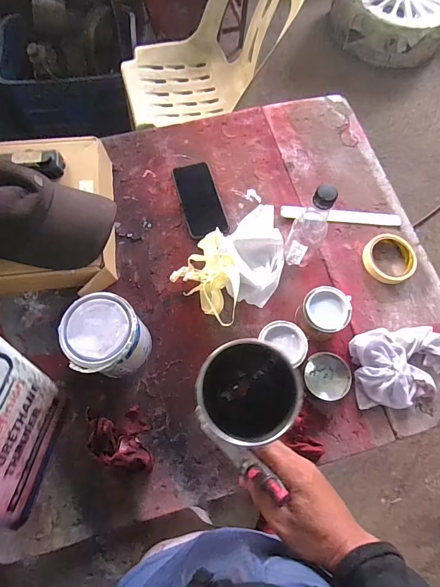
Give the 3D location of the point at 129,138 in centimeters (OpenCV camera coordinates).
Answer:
(-19.1, -32.6, 75.4)

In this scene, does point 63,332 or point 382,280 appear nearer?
point 63,332

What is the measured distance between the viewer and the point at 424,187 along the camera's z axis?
5.163 feet

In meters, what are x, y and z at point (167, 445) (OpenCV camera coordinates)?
(-0.082, 0.237, 0.558)

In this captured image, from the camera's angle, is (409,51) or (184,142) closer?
(184,142)

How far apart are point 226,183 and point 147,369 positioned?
391 mm

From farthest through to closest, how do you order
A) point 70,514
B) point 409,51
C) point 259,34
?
point 409,51 → point 259,34 → point 70,514

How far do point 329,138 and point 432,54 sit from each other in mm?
1432

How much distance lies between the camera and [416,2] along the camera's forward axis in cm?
176.3

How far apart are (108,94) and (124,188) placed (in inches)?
32.49

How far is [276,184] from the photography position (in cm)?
72.3

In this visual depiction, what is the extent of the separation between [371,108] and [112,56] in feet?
4.025

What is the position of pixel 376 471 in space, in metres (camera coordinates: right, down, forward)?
(0.501, 0.569, 1.144)

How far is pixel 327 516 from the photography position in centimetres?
32.6

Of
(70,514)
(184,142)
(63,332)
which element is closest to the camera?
(63,332)

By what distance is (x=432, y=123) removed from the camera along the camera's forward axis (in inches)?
67.20

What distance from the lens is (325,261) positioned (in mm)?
665

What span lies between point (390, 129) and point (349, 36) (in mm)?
525

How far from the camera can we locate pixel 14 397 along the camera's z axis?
37.9 cm

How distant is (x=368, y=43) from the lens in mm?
1749

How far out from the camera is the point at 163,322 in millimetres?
616

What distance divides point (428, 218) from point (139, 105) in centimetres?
123.7

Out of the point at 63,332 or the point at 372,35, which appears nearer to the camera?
the point at 63,332
